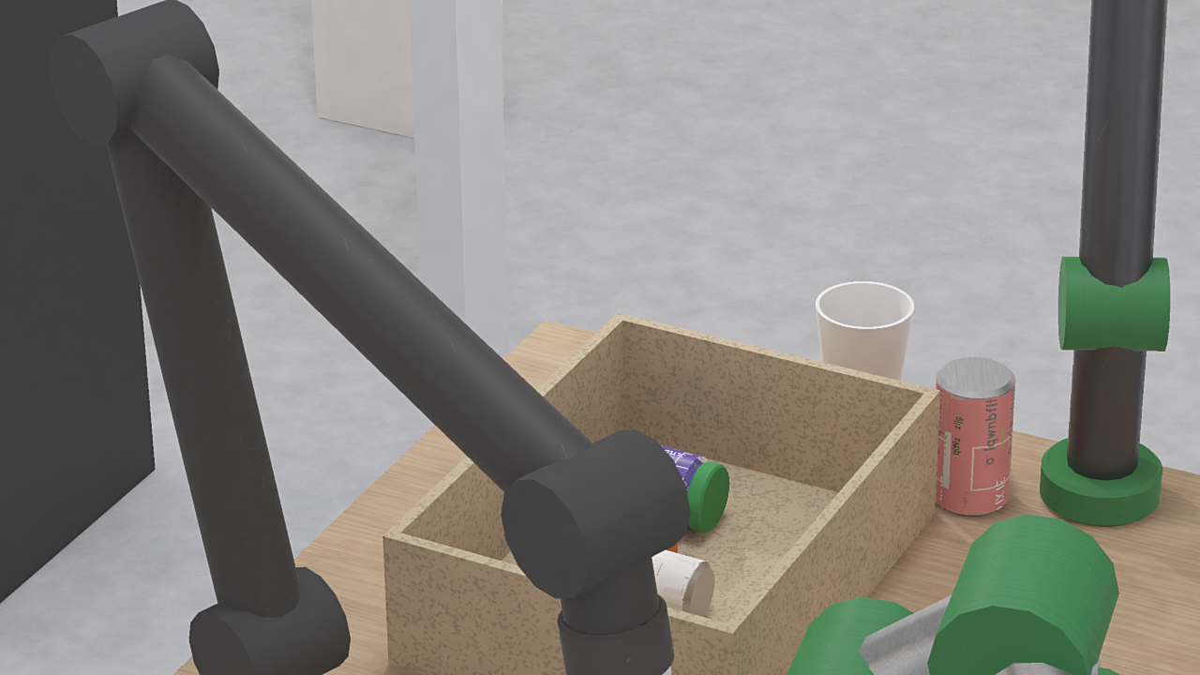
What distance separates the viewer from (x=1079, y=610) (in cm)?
236.4

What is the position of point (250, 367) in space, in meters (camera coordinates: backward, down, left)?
(-4.990, 0.042, 0.493)

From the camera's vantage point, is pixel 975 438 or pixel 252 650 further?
pixel 975 438

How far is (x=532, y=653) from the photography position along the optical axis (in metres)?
2.722

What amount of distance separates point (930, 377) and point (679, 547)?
2.051 m

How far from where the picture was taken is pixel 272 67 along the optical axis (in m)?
5.861

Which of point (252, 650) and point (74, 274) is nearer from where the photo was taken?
point (252, 650)

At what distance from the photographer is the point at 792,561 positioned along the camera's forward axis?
2704 mm

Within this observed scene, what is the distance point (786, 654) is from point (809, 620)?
1.73 inches

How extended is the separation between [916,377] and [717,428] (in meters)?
1.937

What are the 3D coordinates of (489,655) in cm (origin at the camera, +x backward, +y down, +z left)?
(-274.4, 24.7, 8.5)

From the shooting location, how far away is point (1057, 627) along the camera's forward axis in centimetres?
233.2

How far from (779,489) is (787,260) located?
2.256m

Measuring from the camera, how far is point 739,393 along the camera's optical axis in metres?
3.014

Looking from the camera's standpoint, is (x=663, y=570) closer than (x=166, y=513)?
Yes

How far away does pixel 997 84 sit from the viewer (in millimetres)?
5780

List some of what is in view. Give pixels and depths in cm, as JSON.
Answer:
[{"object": "can", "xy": [974, 436], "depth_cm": 293.8}]

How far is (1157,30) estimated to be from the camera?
2.812 metres
